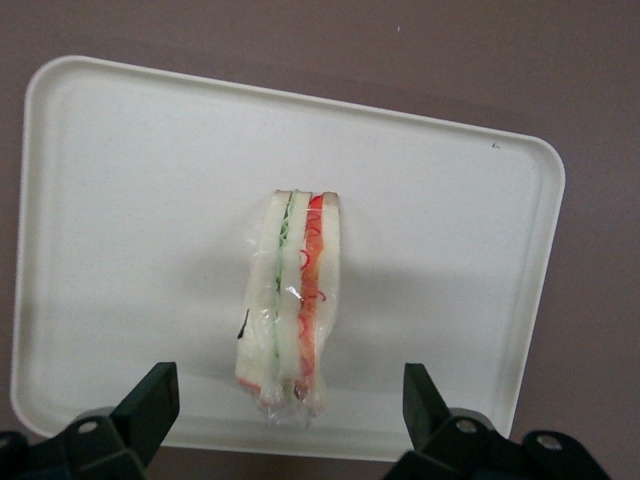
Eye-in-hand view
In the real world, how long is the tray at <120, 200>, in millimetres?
roughly 385 mm
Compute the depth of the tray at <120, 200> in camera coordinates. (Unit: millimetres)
roughly 270 mm
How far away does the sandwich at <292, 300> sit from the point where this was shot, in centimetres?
roughly 22 cm
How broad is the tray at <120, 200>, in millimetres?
roughly 271 mm
